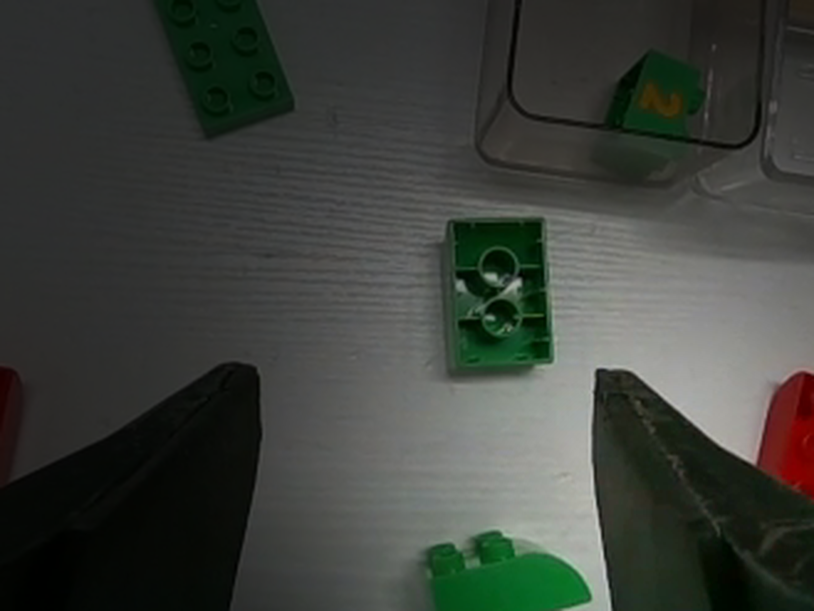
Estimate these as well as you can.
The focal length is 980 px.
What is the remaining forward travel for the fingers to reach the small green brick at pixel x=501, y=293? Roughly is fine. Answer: About 119 millimeters
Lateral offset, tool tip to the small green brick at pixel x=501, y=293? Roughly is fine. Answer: Right: 19 millimeters
